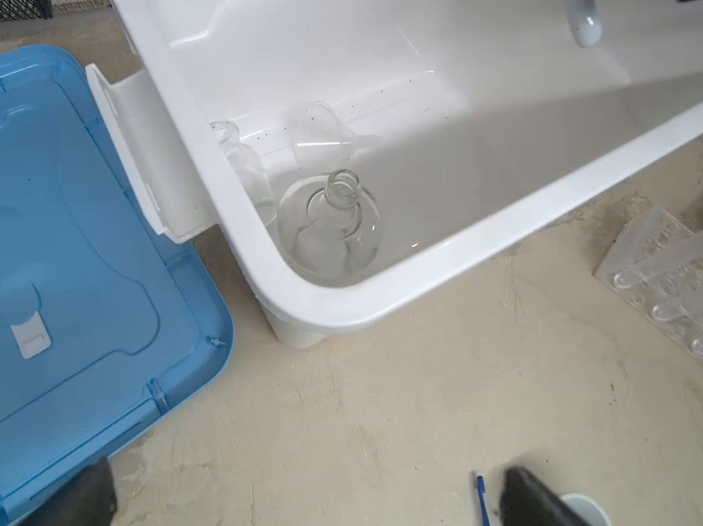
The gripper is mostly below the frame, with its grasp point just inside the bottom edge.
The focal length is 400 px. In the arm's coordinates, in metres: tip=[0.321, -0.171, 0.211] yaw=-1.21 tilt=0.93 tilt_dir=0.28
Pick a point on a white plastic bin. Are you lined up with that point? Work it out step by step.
White plastic bin: pixel (398, 18)
Spot straight below the gripper: (271, 483)
Gap right in the picture ≈ 0.098 m
Gap up in the picture ≈ 0.337 m
Picture right, in the arm's axes = (cos(yaw), sin(yaw)) = (cos(-1.21), sin(-1.21)) = (0.353, -0.936)
Picture up, in the arm's axes = (-sin(yaw), cos(yaw)) = (0.936, 0.353)
Move = gap right · picture right + gap up · picture up = 0.098 · (0.353, -0.936) + 0.337 · (0.936, 0.353) = (0.350, 0.027) m
Target = tip + move = (0.321, -0.171) + (0.350, 0.027) = (0.671, -0.144) m
Distance to move = √(0.350² + 0.027²) = 0.351 m
Lined up (within 0.02 m)? 0.351 ≥ 0.02, so no
